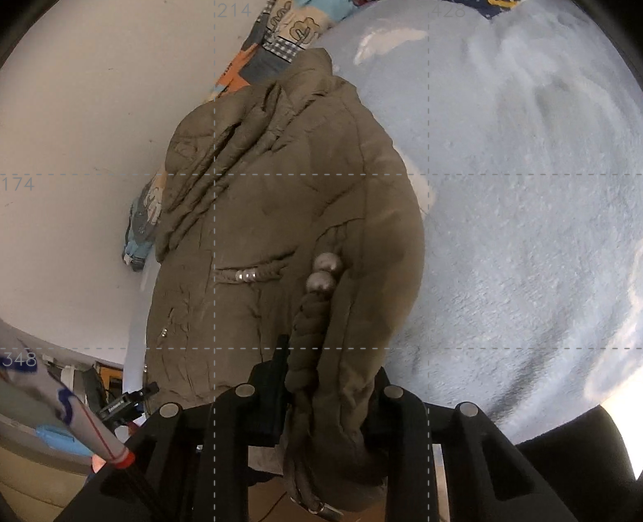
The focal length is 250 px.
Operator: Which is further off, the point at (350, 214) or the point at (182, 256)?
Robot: the point at (182, 256)
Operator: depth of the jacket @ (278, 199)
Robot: 20 centimetres
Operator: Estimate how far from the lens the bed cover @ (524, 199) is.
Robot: 10 centimetres
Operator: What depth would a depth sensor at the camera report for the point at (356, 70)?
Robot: 28 centimetres
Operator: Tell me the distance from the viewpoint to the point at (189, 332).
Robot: 25 centimetres
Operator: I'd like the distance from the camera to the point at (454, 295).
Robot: 12 centimetres
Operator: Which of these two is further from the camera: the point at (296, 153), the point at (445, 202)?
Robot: the point at (296, 153)
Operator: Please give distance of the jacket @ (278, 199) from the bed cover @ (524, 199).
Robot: 18 centimetres
